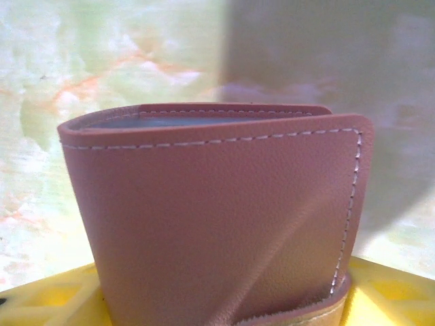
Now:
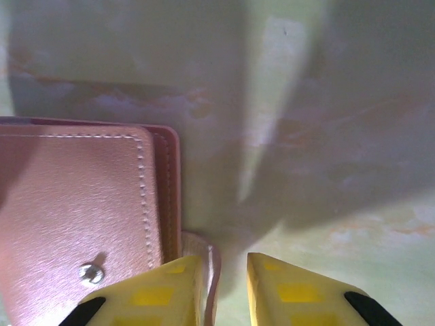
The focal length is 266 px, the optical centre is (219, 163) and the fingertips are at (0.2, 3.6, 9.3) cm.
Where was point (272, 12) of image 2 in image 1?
[403, 10]
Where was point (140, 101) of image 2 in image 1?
[268, 89]
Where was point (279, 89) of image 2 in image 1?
[402, 77]
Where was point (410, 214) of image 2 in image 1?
out of view
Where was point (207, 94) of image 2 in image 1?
[336, 82]
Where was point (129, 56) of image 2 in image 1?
[263, 46]
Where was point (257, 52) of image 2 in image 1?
[385, 45]
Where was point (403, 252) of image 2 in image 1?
out of view
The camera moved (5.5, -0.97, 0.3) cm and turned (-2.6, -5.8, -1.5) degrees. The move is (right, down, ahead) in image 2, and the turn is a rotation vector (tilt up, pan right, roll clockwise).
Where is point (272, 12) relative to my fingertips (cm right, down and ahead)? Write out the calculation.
In image 1: (403, 10)
Lens distortion: small
With the camera's turn undone = (403, 10) rotated by (2.6, 5.8, 1.5) degrees = (457, -14)
Parallax in x = 457 − 272 = 185 px
Pixels from centre = 457 − 219 = 238 px
Depth = (focal length × move right − pixels from centre × move ahead) ÷ parallax = (266 × 5.5 − 238 × 0.3) ÷ 185 = (1463 − 71.4) ÷ 185 = 1391.6 ÷ 185 = 7.5 cm
Right of the camera = (x − centre x) × depth ÷ focal length = (272 − 219) × 7.5 ÷ 266 = 1.5 cm
Down from the camera = (y − centre y) × depth ÷ focal length = (12 − 163) × 7.5 ÷ 266 = -4.3 cm
From the fingertips = (right, down, depth) − fingertips = (1.5, -4.3, 7.5) − (0.2, 3.6, 9.3) = (1.3, -7.9, -1.8) cm
Is that point where the fingertips would close? no
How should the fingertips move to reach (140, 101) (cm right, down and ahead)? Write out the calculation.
In image 1: (268, 89)
Lens distortion: small
With the camera's turn undone = (268, 89) rotated by (2.6, 5.8, 1.5) degrees = (300, 76)
Parallax in x = 300 − 140 = 160 px
Pixels from centre = 300 − 219 = 81 px
Depth = (focal length × move right − pixels from centre × move ahead) ÷ parallax = (266 × 5.5 − 81 × 0.3) ÷ 160 = (1463 − 24.3) ÷ 160 = 1438.7 ÷ 160 = 9.0 cm
Right of the camera = (x − centre x) × depth ÷ focal length = (140 − 219) × 9.0 ÷ 266 = -2.7 cm
Down from the camera = (y − centre y) × depth ÷ focal length = (101 − 163) × 9.0 ÷ 266 = -2.1 cm
From the fingertips = (right, down, depth) − fingertips = (-2.7, -2.1, 9.0) − (0.2, 3.6, 9.3) = (-2.9, -5.7, -0.3) cm
Is that point where the fingertips would close? no
